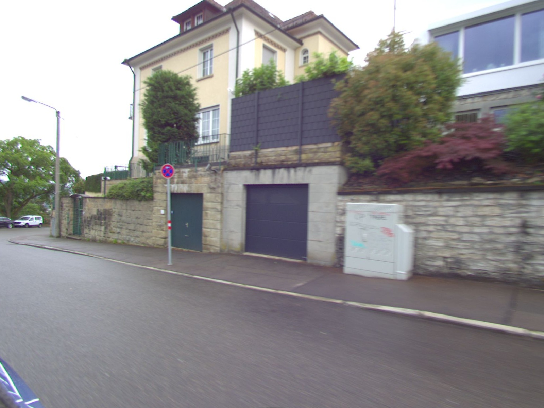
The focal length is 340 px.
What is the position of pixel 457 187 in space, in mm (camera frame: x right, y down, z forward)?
(3830, -323, 6994)

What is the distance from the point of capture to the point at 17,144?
49495 millimetres

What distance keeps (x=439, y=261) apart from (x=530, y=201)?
2003 millimetres

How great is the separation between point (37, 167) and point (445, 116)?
67.7 metres

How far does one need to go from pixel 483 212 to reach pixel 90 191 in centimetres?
3691

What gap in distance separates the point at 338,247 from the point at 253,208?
3312 mm

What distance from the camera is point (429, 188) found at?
7426 millimetres

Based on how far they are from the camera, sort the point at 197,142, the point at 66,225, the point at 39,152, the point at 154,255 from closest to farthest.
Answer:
the point at 154,255 < the point at 197,142 < the point at 66,225 < the point at 39,152

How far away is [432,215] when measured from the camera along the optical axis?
7.41 metres

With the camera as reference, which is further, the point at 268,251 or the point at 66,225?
the point at 66,225

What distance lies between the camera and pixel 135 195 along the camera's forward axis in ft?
49.7

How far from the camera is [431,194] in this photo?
7439mm

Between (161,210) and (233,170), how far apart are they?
4.36 metres

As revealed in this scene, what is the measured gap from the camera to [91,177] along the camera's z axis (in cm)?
3465

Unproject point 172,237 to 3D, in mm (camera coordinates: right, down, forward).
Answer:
(-4064, 1313, 13864)

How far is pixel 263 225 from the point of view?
10815mm

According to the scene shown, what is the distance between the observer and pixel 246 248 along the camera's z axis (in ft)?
36.7

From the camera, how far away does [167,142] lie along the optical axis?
53.8ft

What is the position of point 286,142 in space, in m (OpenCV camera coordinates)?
(0.44, -1.81, 10.30)

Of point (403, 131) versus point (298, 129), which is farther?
point (298, 129)

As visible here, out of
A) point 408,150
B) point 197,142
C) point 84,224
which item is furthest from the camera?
point 84,224

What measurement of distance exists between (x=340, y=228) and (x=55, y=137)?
20710 millimetres

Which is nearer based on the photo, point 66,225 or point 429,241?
point 429,241
